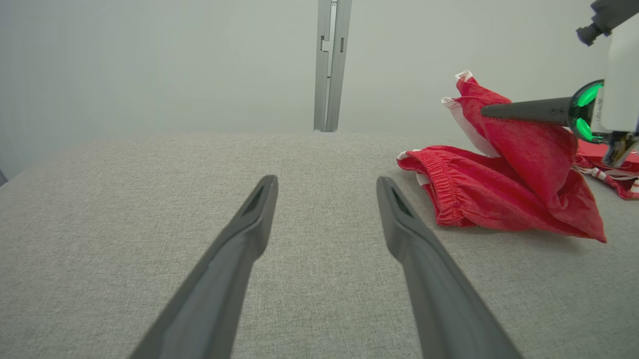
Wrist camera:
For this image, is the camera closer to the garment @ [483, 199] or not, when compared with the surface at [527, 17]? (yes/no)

Yes.

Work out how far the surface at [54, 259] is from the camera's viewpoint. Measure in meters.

0.207 m.

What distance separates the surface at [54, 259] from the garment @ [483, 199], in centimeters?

39.6 cm.

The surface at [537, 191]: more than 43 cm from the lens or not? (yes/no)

No.

